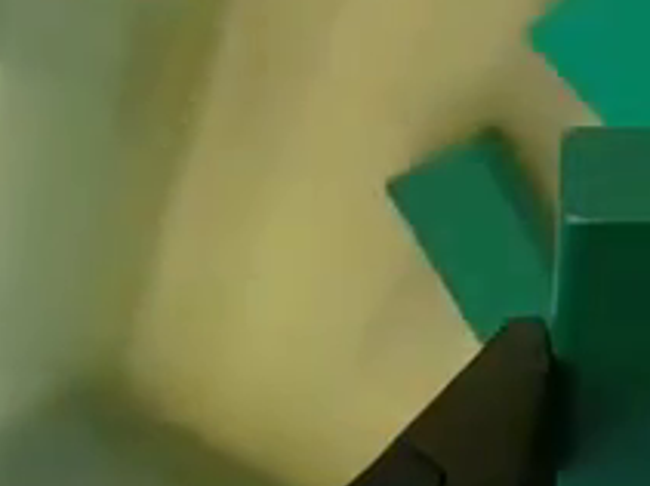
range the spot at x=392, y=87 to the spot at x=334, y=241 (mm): 44
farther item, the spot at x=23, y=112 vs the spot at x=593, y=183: spot at x=23, y=112
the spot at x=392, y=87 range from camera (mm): 220
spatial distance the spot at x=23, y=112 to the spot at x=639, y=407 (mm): 160
